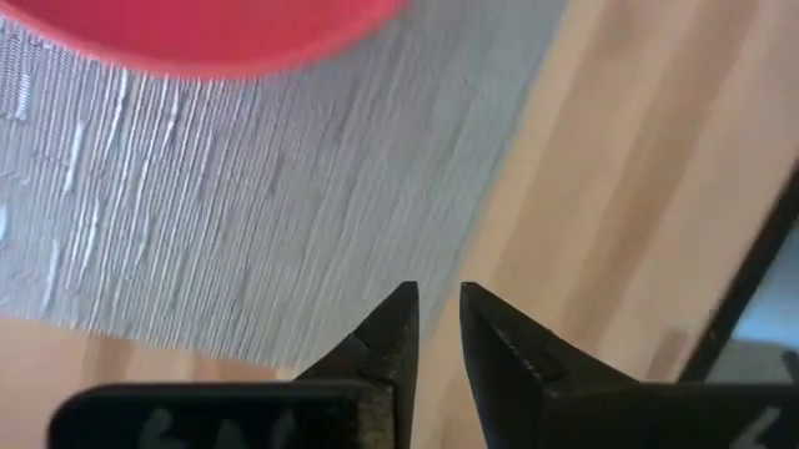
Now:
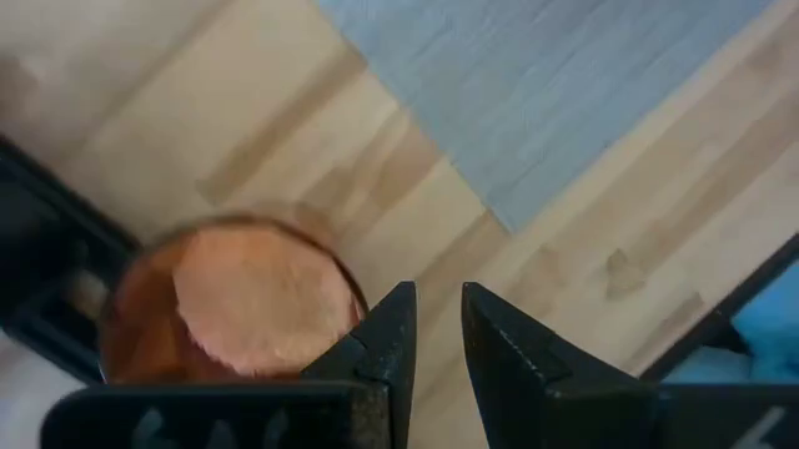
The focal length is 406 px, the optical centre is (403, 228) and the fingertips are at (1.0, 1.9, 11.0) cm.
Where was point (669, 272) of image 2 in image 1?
[624, 329]
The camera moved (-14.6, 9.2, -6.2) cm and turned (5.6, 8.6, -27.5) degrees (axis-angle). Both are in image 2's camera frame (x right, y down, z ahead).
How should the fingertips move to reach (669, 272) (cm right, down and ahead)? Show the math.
Same point in image 1: (624, 329)
Lens distortion: small
Without the rotation = (624, 329) rotated by (-5.6, -8.6, 27.5) degrees = (482, 440)
Parallax in x = 482 - 669 = -187 px
Pixels from centre = 482 - 403 = 79 px
Depth = (focal length * move right - pixels from centre * move ahead) / parallax = (406 * (-14.6) - 79 * (-6.2)) / (-187) = (-5927.6 - (-489.8)) / (-187) = -5437.8 / (-187) = 29.1 cm
Right of the camera ≈ 19.3 cm
Down from the camera ≈ 3.2 cm
From the fingertips = (right, down, depth) - fingertips = (19.3, 3.2, 29.1) - (1.0, 1.9, 11.0) = (18.3, 1.3, 18.1) cm
Would the fingertips close on that exact spot? no
